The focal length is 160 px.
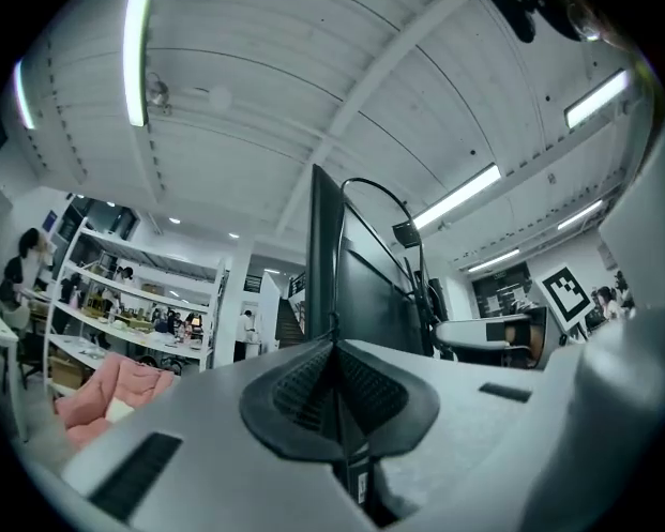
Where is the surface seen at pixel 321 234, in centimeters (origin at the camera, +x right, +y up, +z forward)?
(-1.9, 5.5, 27.9)

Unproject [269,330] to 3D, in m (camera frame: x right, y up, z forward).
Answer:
(-1.575, -1.607, 3.744)

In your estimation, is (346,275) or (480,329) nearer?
(480,329)

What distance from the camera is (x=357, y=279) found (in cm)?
30.0

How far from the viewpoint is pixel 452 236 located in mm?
2615

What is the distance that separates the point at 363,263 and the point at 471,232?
3424 mm

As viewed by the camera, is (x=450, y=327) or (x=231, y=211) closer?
(x=450, y=327)

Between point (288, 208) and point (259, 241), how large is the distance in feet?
2.835

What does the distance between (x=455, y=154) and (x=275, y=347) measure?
14.354 ft

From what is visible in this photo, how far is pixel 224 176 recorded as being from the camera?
1.587 meters

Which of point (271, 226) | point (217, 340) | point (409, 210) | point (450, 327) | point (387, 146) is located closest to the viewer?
point (450, 327)

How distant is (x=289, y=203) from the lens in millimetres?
1807

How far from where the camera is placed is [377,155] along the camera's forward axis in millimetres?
1407

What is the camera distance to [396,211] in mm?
2133

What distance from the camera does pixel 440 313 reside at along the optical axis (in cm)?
53.0

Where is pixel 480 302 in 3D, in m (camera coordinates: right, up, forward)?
(4.708, -1.184, 4.028)

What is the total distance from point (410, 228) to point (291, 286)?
6.604 metres

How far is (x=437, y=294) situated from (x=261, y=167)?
196.2cm

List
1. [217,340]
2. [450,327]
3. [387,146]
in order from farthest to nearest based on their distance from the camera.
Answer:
1. [217,340]
2. [387,146]
3. [450,327]

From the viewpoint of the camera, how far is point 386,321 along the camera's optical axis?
348mm

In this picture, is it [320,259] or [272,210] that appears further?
[272,210]

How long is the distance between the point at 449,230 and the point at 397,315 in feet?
9.476

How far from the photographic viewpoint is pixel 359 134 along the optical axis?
121.7 centimetres
